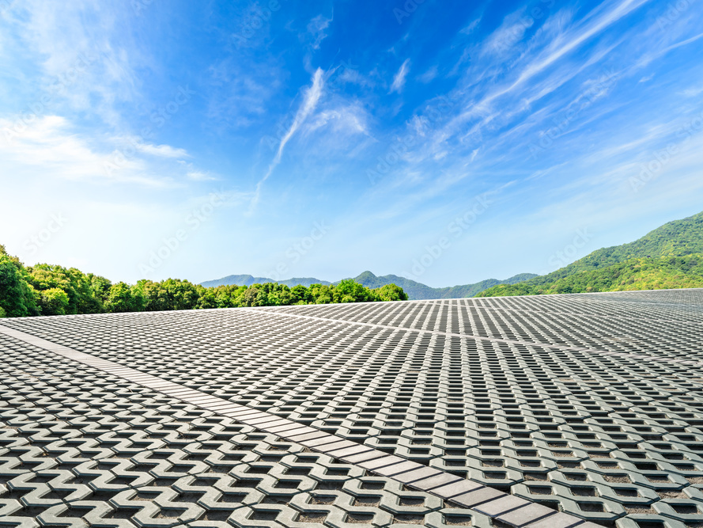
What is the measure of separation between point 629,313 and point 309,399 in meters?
10.5

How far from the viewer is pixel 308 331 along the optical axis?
8.94m

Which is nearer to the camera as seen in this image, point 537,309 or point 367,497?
point 367,497

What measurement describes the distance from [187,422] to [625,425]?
3478mm

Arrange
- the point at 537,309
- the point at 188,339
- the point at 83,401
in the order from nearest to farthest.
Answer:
the point at 83,401 → the point at 188,339 → the point at 537,309

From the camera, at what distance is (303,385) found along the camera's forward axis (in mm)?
4461

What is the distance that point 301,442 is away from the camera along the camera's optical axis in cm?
286

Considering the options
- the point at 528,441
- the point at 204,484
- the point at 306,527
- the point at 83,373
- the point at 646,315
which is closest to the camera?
the point at 306,527

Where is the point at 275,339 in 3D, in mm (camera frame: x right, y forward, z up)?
(-1471, 7819, -1466)

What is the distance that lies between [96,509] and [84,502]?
0.12 m

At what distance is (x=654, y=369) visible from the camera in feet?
16.3

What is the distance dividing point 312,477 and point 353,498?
13.2 inches

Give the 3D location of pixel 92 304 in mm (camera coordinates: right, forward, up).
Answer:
(-20206, 31605, -3173)

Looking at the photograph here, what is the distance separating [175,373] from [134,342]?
115 inches

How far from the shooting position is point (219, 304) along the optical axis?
111 ft

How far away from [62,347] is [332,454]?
20.3 feet

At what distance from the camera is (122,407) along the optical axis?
3709 millimetres

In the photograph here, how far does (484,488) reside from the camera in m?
2.16

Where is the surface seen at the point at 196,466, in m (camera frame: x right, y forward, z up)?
(-0.94, 2.46, -1.23)

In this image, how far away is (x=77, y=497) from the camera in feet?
6.86

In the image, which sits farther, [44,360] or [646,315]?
[646,315]

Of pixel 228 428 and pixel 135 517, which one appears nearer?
pixel 135 517

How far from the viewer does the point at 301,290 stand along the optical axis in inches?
1416
